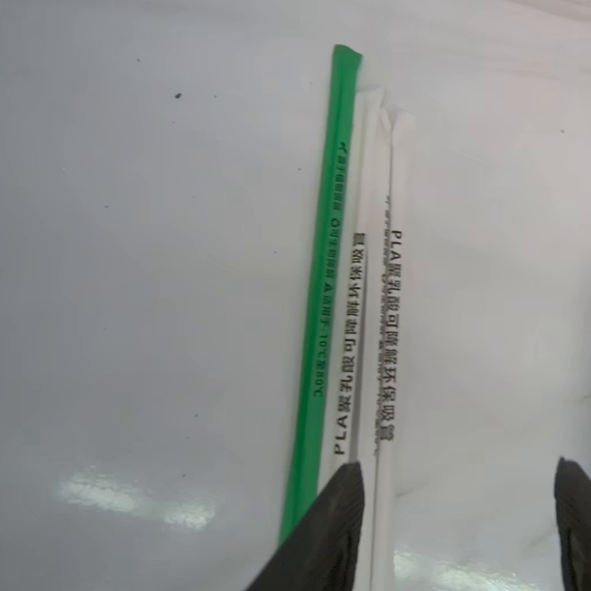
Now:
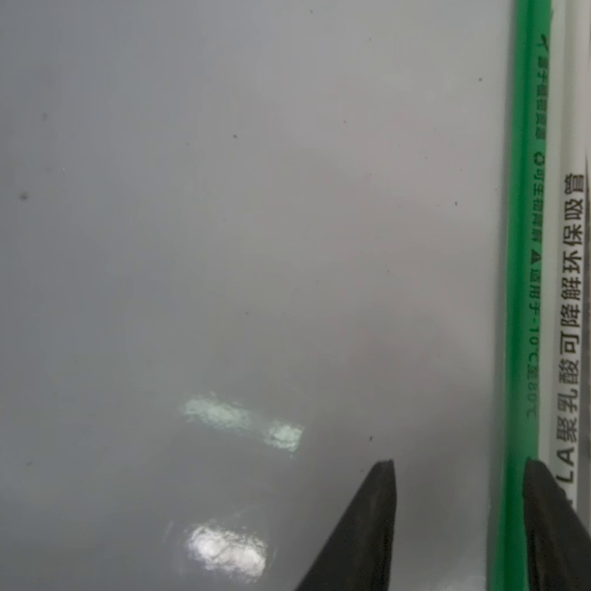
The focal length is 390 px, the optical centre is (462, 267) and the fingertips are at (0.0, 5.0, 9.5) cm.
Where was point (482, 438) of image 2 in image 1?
[283, 413]
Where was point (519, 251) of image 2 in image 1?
[317, 284]
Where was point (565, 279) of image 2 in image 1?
[349, 302]
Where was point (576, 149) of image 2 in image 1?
[360, 216]
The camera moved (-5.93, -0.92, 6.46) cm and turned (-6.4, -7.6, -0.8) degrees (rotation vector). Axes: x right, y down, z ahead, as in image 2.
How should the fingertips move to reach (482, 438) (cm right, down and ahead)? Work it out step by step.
Match in image 1: (283, 413)
Lens distortion: small
With the camera's turn undone = (283, 413) rotated by (6.4, 7.6, 0.8) degrees = (346, 357)
Shift in x = 346 - 482 = -136 px
Pixels from centre = 346 - 462 = -116 px
Depth = (focal length * move right - pixels from centre * move ahead) / shift = (390 * (-5.93) - (-116) * 6.46) / (-136) = (-2312.7 - (-749.36)) / (-136) = -1563.34 / (-136) = 11.5 cm
Right of the camera ≈ 0.6 cm
Down from the camera ≈ 4.7 cm
Offset = (right, down, depth) - fingertips = (0.6, 4.7, 11.5) - (0.0, 5.0, 9.5) = (0.6, -0.3, 2.0) cm
Is that point where the fingertips would close? no
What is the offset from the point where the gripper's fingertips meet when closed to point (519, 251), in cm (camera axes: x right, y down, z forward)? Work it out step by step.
Match in image 1: (317, 284)
Lens distortion: small
With the camera's turn undone = (317, 284) rotated by (6.4, 7.6, 0.8) degrees = (373, 239)
Shift in x = 373 - 519 = -146 px
Pixels from centre = 373 - 462 = -89 px
Depth = (focal length * move right - pixels from centre * move ahead) / shift = (390 * (-5.93) - (-89) * 6.46) / (-146) = (-2312.7 - (-574.94)) / (-146) = -1737.76 / (-146) = 11.9 cm
Right of the camera = (x - centre x) * depth / focal length = (519 - 462) * 11.9 / 390 = 1.7 cm
Down from the camera = (y - centre y) * depth / focal length = (251 - 267) * 11.9 / 390 = -0.5 cm
Offset = (right, down, depth) - fingertips = (1.7, -0.5, 11.9) - (0.0, 5.0, 9.5) = (1.7, -5.5, 2.4) cm
Is that point where the fingertips would close? no
